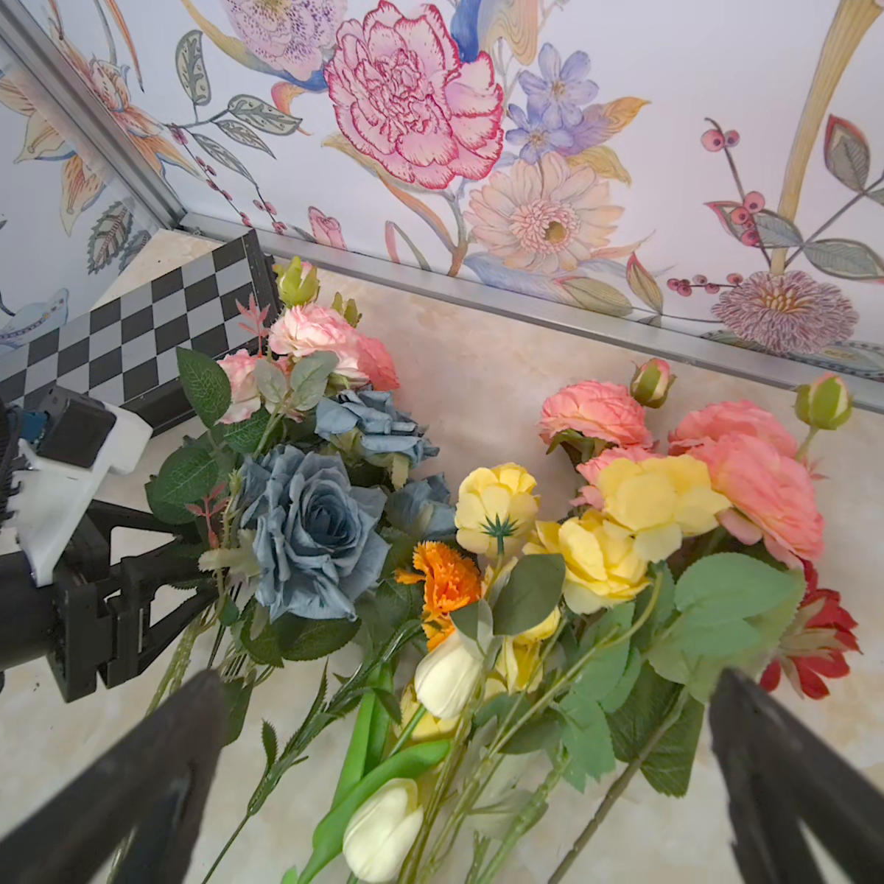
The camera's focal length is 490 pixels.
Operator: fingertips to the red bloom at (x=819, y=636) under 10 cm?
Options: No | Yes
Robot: No
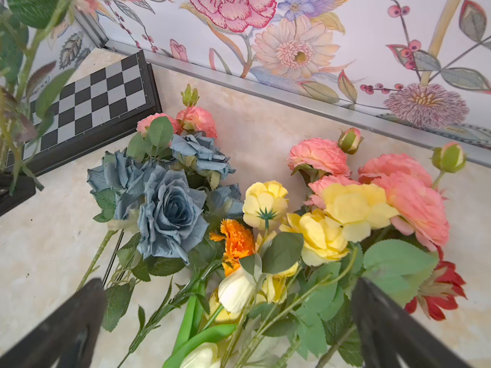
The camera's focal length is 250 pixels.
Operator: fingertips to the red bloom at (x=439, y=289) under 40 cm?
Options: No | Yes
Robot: Yes
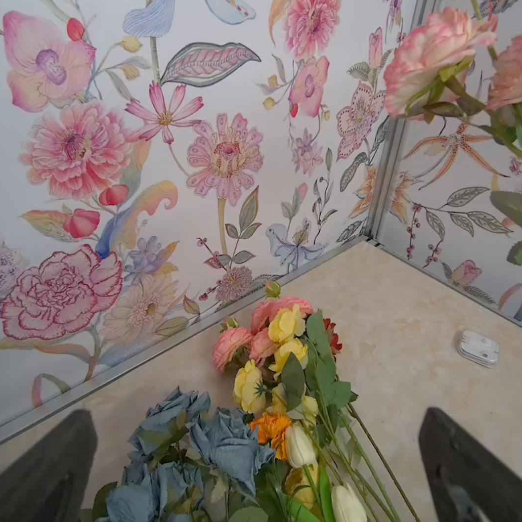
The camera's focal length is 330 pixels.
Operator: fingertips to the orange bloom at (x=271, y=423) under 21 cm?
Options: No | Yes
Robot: No
